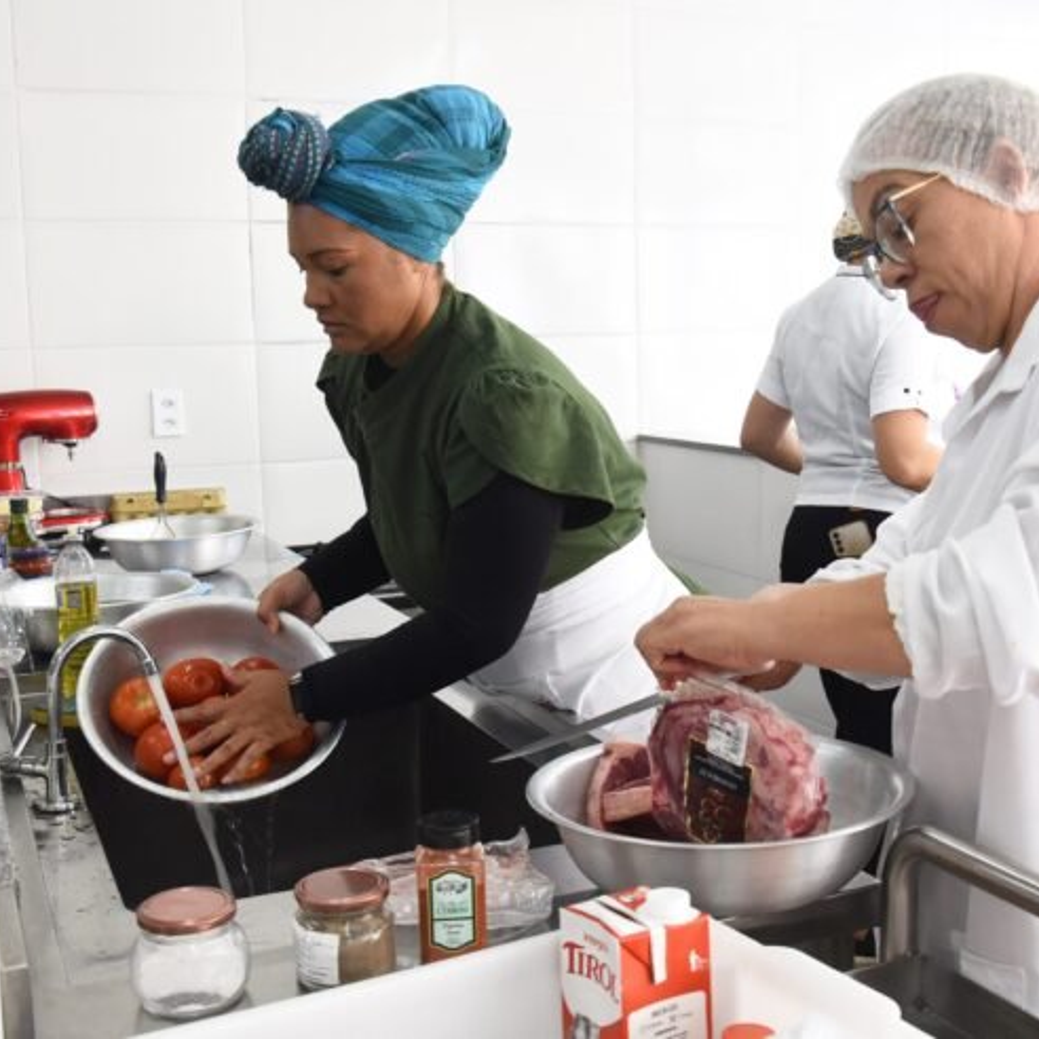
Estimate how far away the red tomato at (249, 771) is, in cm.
143.1
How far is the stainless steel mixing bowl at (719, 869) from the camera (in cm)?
102.8
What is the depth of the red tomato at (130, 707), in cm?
144.8
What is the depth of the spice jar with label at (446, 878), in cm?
102.2
